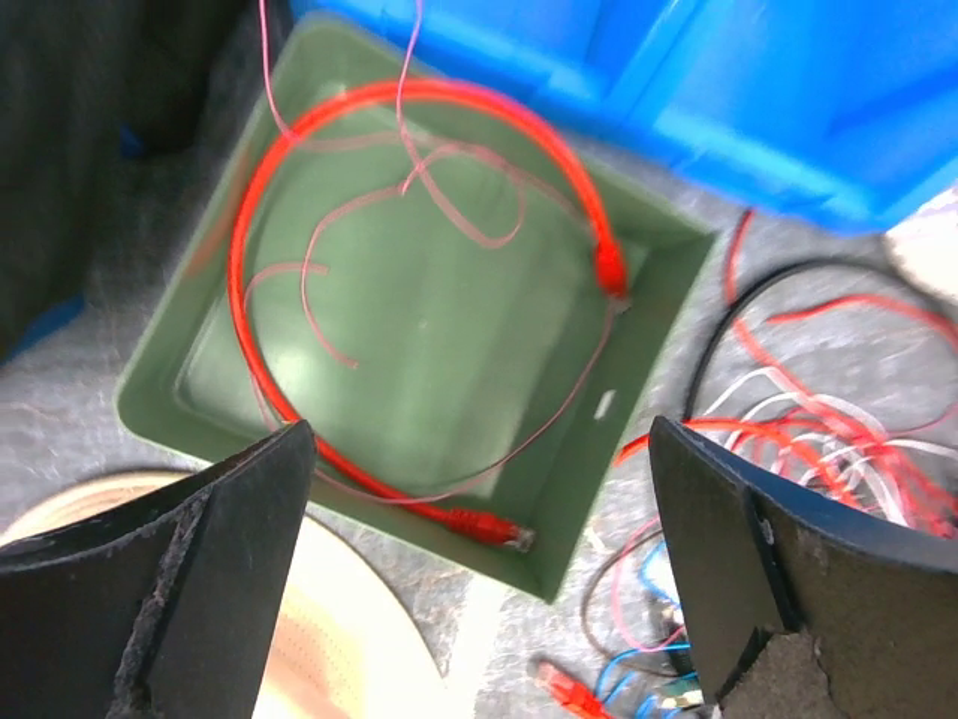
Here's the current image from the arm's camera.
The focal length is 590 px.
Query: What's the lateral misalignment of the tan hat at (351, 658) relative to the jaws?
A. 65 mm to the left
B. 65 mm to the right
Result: A
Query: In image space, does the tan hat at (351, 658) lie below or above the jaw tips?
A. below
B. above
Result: A
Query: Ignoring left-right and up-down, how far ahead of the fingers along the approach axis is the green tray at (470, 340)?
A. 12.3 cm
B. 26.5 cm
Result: A
